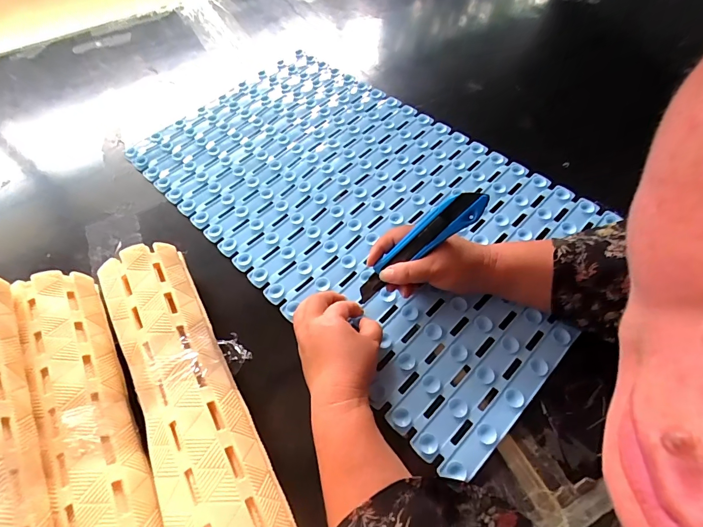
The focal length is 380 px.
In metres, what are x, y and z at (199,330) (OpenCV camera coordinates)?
(-0.168, 0.074, 0.419)

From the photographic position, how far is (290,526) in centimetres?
32.9

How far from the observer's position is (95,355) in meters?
0.413

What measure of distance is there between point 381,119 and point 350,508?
687mm

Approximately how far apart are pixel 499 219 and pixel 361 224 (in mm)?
200

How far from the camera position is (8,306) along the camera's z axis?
15.79 inches

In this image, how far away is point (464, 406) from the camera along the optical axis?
1.342ft

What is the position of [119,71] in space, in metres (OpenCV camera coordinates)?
(-0.559, -0.464, 0.913)

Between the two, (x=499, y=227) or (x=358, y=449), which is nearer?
(x=358, y=449)

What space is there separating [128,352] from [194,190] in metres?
0.322

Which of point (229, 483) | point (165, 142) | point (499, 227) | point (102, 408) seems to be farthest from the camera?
point (165, 142)

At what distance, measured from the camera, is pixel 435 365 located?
439 millimetres

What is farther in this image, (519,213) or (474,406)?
(519,213)

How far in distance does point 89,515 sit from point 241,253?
330 millimetres

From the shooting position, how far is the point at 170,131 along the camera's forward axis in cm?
74.8

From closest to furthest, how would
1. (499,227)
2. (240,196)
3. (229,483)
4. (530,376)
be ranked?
(229,483) → (530,376) → (499,227) → (240,196)

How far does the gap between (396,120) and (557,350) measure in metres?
0.534

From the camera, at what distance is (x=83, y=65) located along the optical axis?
88.9cm

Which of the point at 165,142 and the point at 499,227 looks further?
the point at 165,142

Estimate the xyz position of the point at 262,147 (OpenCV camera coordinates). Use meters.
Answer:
(-0.168, -0.220, 0.713)

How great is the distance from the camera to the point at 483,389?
1.368ft

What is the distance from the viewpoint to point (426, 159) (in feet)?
2.156

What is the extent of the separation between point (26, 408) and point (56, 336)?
86 mm
